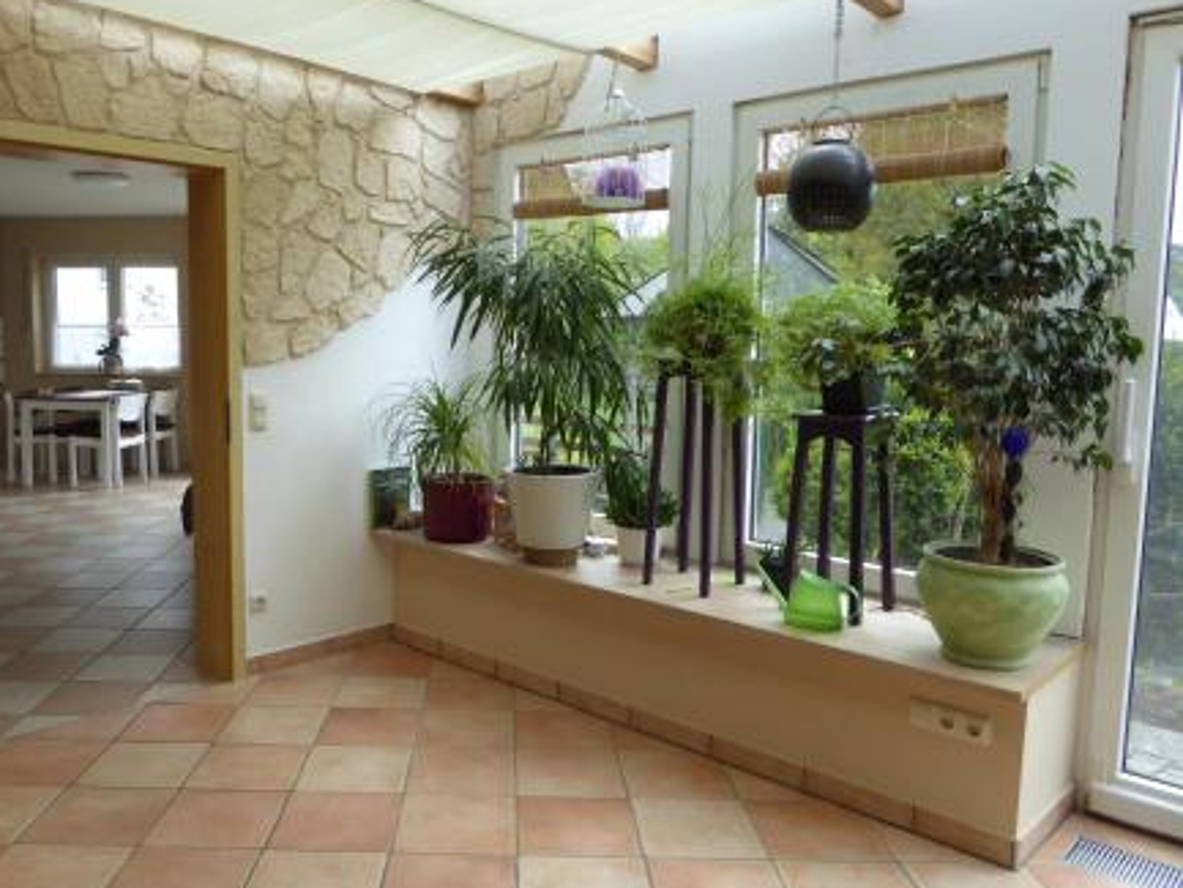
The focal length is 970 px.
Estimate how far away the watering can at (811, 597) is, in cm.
279.5
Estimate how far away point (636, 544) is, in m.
3.441
